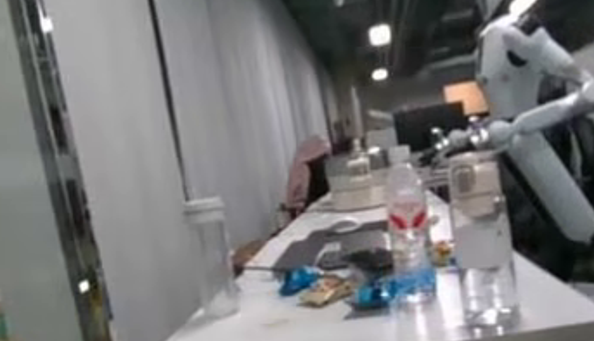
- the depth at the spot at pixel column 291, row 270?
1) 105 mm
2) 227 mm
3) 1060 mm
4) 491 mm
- 3
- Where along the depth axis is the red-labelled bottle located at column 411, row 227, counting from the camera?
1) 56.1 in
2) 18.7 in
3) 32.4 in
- 3
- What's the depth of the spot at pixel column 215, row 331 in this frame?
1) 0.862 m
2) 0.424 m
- 1
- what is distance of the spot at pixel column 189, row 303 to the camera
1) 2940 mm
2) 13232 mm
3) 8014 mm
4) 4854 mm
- 1
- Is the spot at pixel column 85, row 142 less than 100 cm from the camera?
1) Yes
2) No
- 2
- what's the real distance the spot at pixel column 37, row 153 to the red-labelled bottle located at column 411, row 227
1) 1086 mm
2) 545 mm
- 2
